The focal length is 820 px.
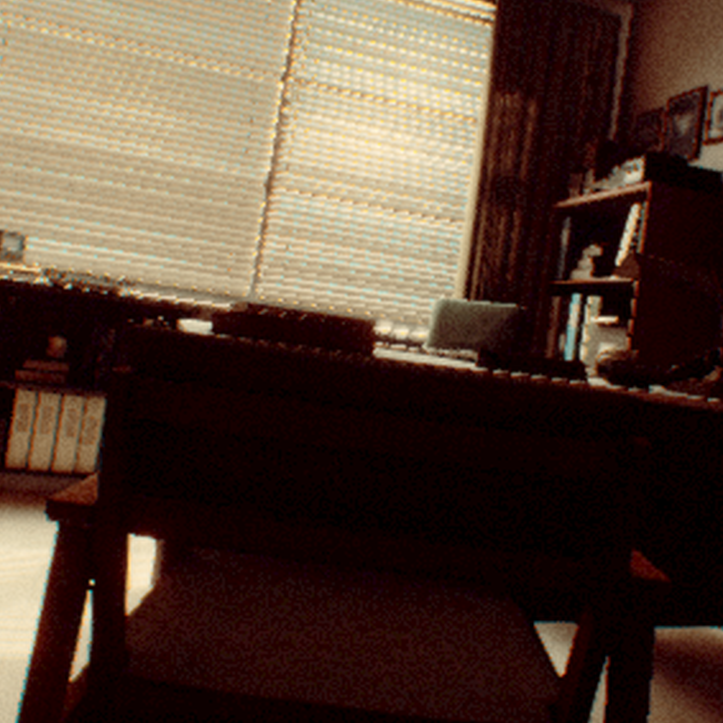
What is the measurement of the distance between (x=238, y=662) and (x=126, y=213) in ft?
13.7

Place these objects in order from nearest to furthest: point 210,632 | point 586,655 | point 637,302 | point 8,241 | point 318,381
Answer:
point 318,381 → point 586,655 → point 210,632 → point 637,302 → point 8,241

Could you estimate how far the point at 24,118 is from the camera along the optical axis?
188 inches

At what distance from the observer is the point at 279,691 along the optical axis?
44.1 inches

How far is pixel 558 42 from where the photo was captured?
5.16 m

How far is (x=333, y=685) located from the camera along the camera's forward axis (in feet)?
3.77

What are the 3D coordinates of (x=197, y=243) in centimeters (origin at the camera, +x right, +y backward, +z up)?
(-98, -505, 74)

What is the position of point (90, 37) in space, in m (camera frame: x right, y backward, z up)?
(-1.58, -4.81, 1.94)

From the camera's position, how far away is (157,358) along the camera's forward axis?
3.27 ft

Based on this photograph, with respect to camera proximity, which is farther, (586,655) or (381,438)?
(586,655)

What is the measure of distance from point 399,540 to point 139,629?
1.53 feet

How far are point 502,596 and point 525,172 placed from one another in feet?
13.0

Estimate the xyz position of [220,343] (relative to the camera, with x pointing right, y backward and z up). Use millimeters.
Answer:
(-163, -989, 26)

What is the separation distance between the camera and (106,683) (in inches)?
44.2

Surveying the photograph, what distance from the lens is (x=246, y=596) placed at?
4.69 ft

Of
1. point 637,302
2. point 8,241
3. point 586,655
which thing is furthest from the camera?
point 8,241

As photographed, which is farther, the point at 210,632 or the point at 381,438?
the point at 210,632

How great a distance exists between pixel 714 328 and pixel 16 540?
348 cm

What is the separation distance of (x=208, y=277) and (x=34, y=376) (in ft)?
3.94

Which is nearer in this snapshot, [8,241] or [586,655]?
[586,655]

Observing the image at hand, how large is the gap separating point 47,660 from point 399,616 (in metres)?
0.60

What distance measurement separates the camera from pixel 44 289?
168 inches

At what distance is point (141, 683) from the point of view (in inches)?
43.6
